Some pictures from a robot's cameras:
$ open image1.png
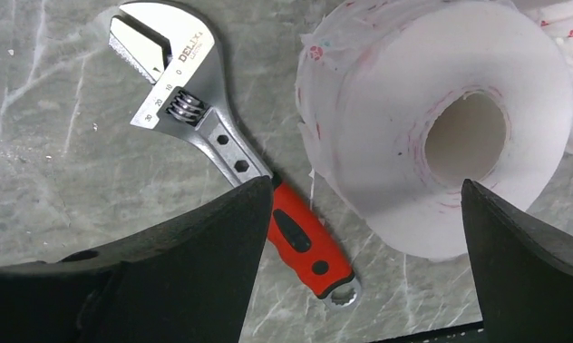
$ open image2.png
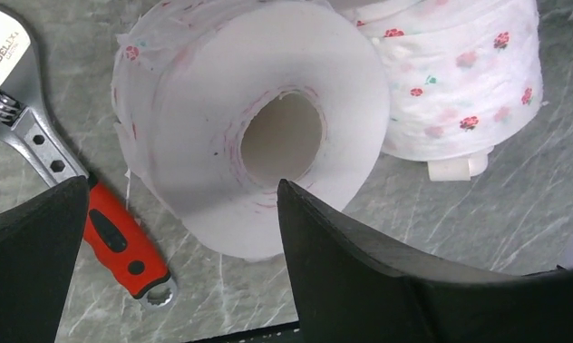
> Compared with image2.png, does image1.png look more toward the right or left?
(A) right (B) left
(B)
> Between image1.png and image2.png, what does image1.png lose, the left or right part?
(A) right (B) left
(A)
